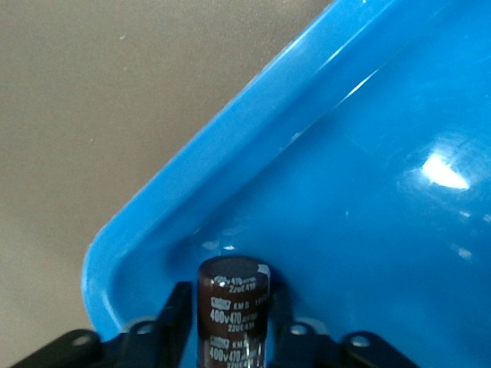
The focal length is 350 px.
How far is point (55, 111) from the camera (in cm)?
16.5
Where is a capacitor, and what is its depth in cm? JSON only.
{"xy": [232, 322], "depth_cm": 12.9}
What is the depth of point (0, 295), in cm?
19.1
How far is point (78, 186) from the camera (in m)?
0.170
